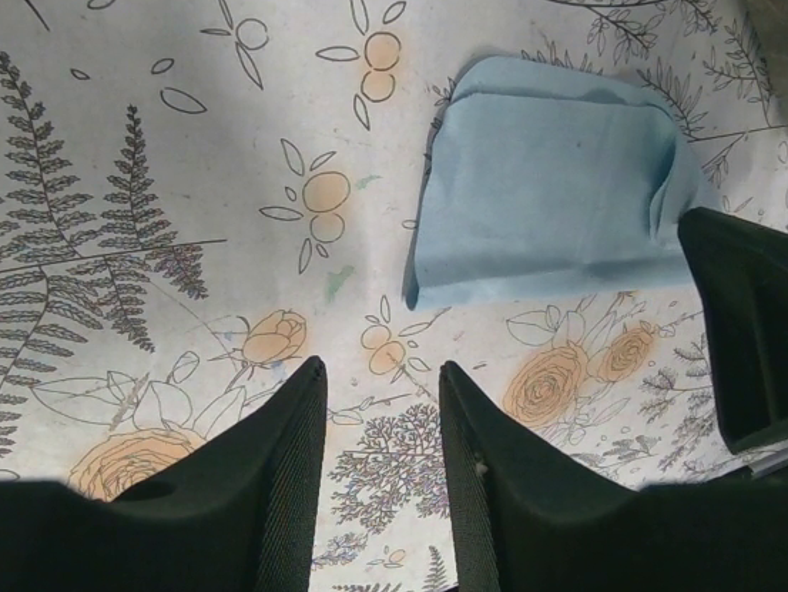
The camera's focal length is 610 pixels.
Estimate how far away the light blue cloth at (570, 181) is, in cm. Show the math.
True size ≈ 7.3 cm
Edges: (548, 295), (592, 74)
Size in the image = sqrt((592 - 548)^2 + (295 - 74)^2) = 225 px
Distance = focal length * true size / size in the image = 610 * 7.3 / 225 = 19.8 cm
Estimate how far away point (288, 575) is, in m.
0.093
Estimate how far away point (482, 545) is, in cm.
8.3
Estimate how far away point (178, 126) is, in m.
0.134
